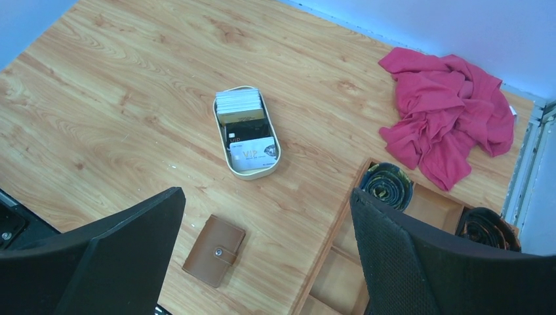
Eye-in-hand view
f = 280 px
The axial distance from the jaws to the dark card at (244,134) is 31 centimeters.
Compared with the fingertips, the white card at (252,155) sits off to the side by 4 centimeters to the left.
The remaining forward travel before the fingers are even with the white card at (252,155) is 27 centimeters.
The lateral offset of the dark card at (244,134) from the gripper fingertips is 6 centimeters to the left.
